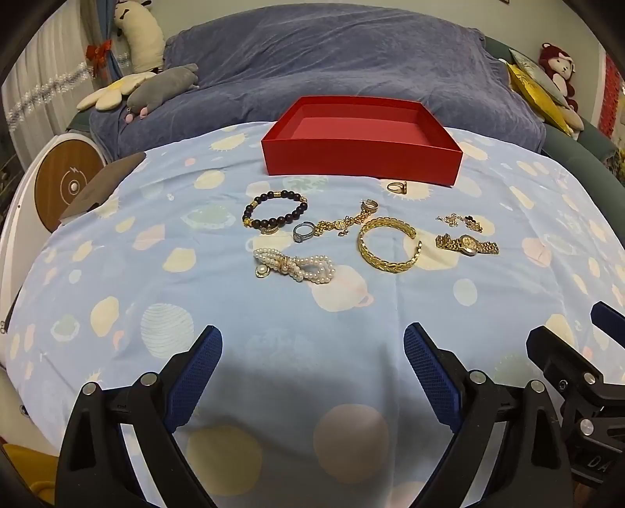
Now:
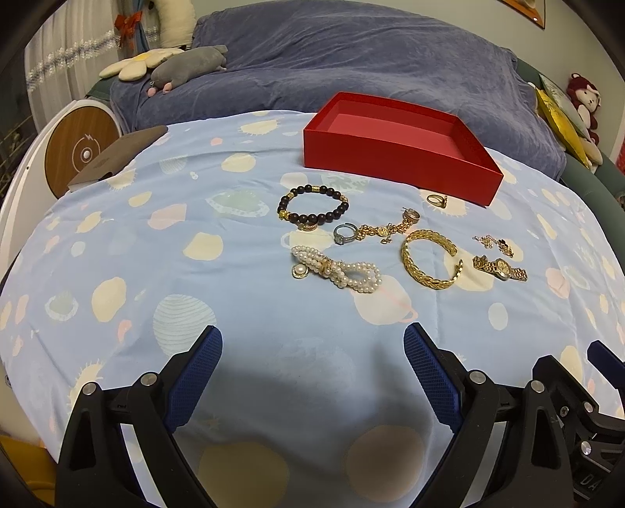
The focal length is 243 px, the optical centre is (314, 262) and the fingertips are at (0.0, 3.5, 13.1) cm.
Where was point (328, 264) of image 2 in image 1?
[284, 261]
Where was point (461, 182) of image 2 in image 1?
[423, 166]
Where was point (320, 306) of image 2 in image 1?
[280, 299]
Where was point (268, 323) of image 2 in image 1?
[236, 319]
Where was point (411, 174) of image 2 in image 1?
[371, 166]
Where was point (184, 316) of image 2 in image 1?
[167, 322]
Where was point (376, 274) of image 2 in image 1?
[328, 264]
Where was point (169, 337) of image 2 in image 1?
[155, 341]
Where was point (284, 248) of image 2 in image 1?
[248, 252]
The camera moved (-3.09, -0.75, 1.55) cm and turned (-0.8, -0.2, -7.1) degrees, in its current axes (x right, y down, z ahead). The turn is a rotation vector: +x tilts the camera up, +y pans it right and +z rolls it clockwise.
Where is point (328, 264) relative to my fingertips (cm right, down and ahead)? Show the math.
Same point in image 1: (284, 261)
Lens distortion: small
Without the rotation = (284, 261) rotated by (0.8, 0.2, 7.1) degrees = (285, 254)
Shift in x = 285 − 328 = -43 px
Pixels from centre = 285 − 314 = -29 px
Depth = (focal length × move right − pixels from centre × move ahead) / shift = (243 × (-3.09) − (-29) × 1.55) / (-43) = (-750.87 − (-44.95)) / (-43) = -705.92 / (-43) = 16.4 cm
Right of the camera = (x − centre x) × depth / focal length = (328 − 314) × 16.4 / 243 = 0.9 cm
Down from the camera = (y − centre y) × depth / focal length = (264 − 262) × 16.4 / 243 = 0.1 cm
Offset = (right, down, depth) − fingertips = (0.9, 0.1, 16.4) − (0.0, 3.5, 13.1) = (0.9, -3.4, 3.3) cm
Would closing now pinch that exact spot? no
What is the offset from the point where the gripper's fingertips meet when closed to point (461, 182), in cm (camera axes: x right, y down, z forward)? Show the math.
Same point in image 1: (423, 166)
Lens distortion: too large to triangulate
Depth ≈ 23.1 cm
Right of the camera ≈ 17.0 cm
Down from the camera ≈ -9.2 cm
Offset = (right, down, depth) − fingertips = (17.0, -9.2, 23.1) − (0.0, 3.5, 13.1) = (17.0, -12.7, 10.0) cm
Would closing now pinch that exact spot? no
